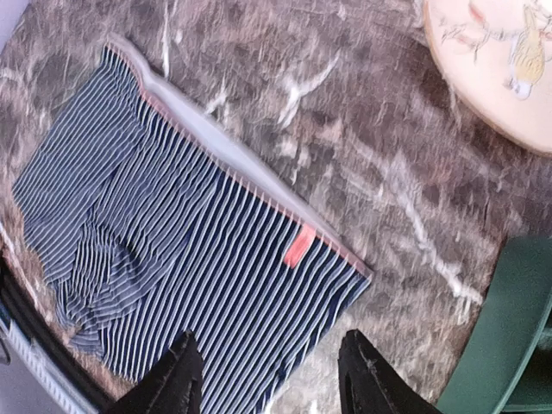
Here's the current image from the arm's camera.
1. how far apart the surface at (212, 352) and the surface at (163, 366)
7 inches.
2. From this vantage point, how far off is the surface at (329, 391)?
8 inches.
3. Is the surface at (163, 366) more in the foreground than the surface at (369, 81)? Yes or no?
Yes.
